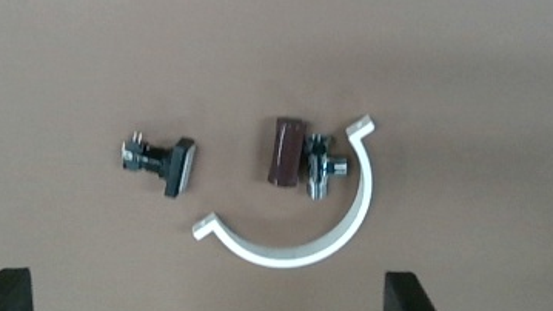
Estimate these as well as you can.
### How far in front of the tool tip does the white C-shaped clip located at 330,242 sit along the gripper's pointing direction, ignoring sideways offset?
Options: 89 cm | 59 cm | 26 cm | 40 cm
40 cm

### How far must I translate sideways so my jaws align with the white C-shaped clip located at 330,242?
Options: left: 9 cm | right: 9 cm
right: 9 cm

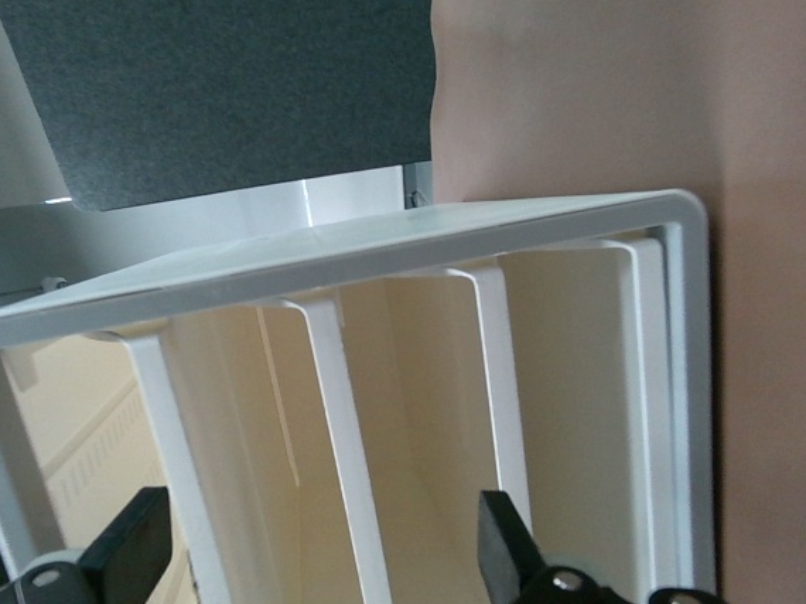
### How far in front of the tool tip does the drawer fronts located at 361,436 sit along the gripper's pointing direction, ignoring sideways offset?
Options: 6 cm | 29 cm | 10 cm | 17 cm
6 cm

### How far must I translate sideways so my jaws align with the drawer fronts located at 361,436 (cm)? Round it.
Right: 1 cm.

